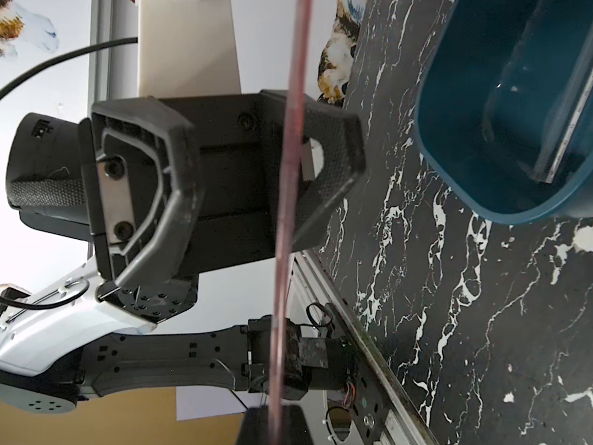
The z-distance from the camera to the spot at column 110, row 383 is 0.401 m.
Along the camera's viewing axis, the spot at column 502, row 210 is 0.238 m out.
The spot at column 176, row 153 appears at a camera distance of 0.115 m.
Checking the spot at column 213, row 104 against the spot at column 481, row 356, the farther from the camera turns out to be the spot at column 481, row 356.
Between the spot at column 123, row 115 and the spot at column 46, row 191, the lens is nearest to the spot at column 123, row 115.
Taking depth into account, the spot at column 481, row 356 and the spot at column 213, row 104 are 0.289 m apart.
